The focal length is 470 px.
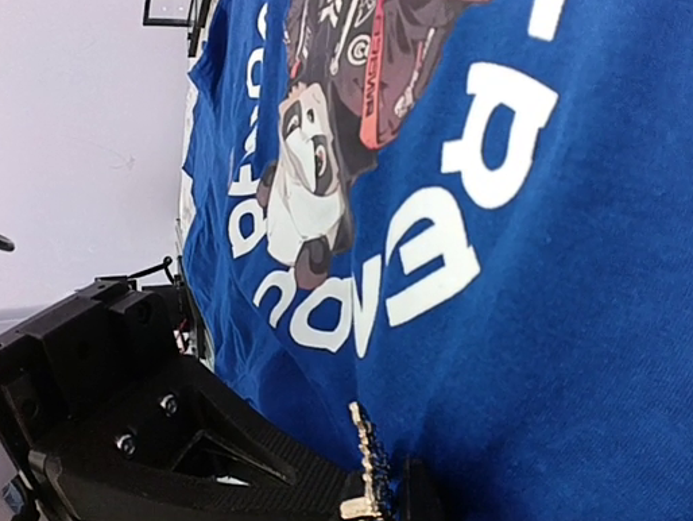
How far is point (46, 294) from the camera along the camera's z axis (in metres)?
0.716

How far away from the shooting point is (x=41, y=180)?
0.633 m

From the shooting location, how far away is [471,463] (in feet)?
0.309

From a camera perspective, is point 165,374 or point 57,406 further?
point 165,374

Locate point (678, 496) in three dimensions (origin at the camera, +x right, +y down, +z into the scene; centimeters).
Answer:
(5.2, 3.8, 5.4)

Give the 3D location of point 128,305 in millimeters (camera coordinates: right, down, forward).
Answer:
(-69, 14, 137)

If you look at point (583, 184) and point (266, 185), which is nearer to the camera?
point (583, 184)

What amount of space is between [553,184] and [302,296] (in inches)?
4.78

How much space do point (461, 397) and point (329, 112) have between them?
0.355 feet

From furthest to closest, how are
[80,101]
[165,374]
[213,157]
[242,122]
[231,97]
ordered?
[80,101] > [213,157] > [231,97] > [242,122] > [165,374]

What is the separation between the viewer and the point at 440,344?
106mm

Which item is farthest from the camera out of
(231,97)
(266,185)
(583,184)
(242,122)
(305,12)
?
(231,97)

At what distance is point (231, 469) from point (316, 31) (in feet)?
0.540

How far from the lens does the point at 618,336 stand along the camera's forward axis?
6.6cm

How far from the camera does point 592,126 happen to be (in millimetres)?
68

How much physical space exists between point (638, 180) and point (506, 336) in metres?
0.039

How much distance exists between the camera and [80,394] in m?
0.124

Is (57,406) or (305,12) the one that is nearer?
(57,406)

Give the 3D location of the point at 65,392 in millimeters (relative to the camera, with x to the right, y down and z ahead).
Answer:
(-84, 39, 119)

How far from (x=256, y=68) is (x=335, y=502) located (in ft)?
0.713

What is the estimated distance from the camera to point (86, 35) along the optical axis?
57.5 cm

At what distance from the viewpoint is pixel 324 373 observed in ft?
0.523

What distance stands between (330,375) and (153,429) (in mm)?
62
